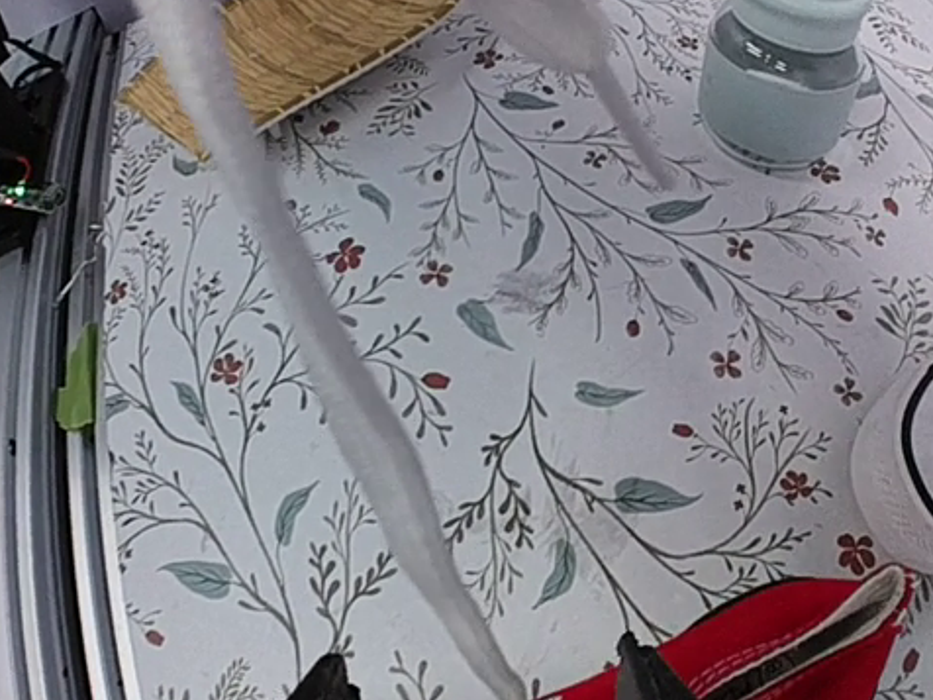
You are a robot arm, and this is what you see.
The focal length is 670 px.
> Suppose a sheet of paper hides the photo's left half. Would most of the grey-lidded jar be hidden?
no
> Suppose the image is cut down the middle and the two halves trade places. Would the red shoe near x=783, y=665 then sit in the left-hand half?
yes
> Towing the grey-lidded jar and the red shoe away from the lens together, is the grey-lidded jar the trailing one?
no
> To separate the grey-lidded jar from the gripper, is it good advice to move the grey-lidded jar toward the camera image's left?
no
> If the grey-lidded jar and the red shoe were lined up directly in front of the lens without changing how far each is from it, which would stay fully visible, the red shoe or the grey-lidded jar?
the red shoe
